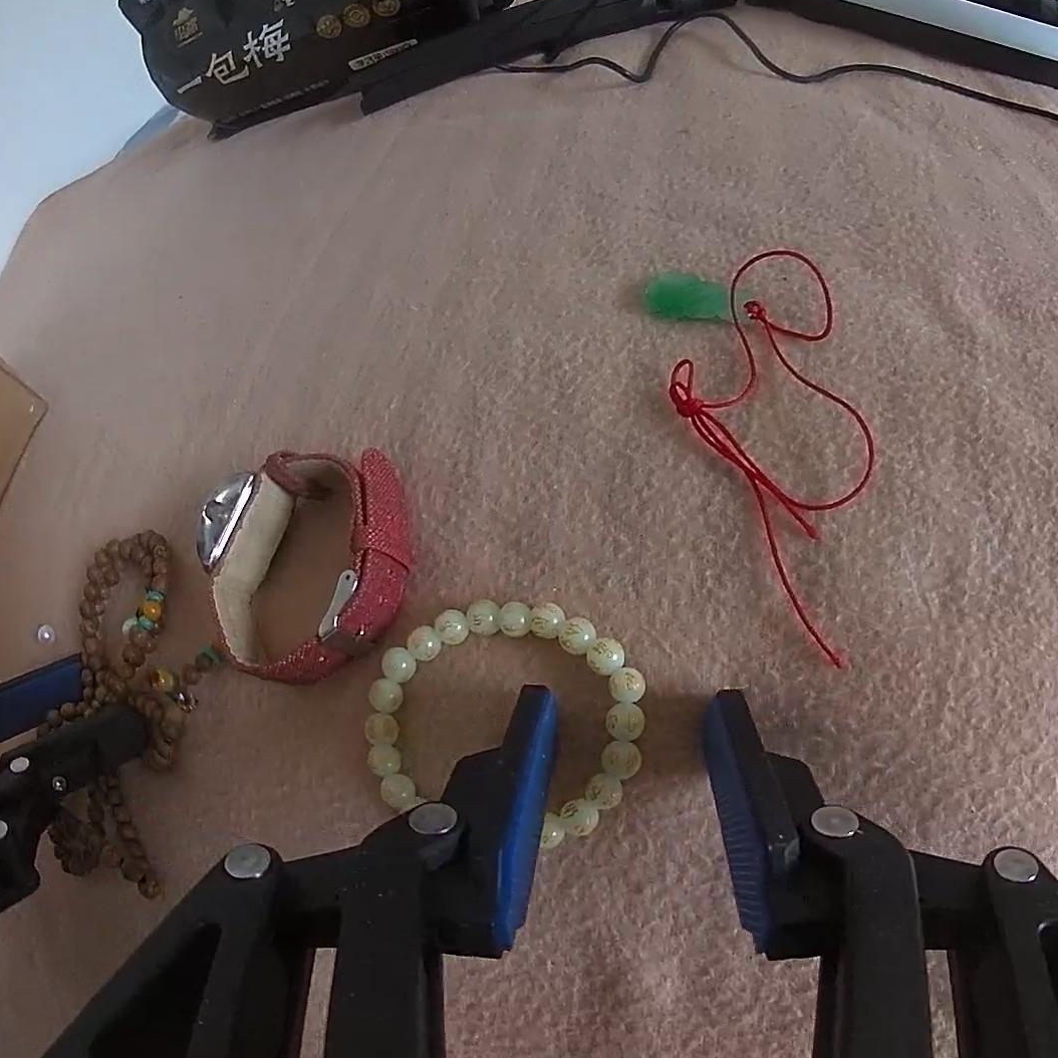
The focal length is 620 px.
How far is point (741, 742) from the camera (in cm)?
9.7
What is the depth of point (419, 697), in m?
0.133
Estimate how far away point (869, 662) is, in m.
0.120
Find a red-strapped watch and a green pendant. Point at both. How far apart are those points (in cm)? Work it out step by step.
Red-strapped watch: pixel (295, 568), depth ≈ 15.2 cm
Green pendant: pixel (676, 296), depth ≈ 16.2 cm
Gap across the image ≈ 12.8 cm
Depth gap = 16.2 − 15.2 = 1.0 cm
Distance = √(gap across the image² + depth gap²) = √(12.8² + 1.0²) = 12.8 cm
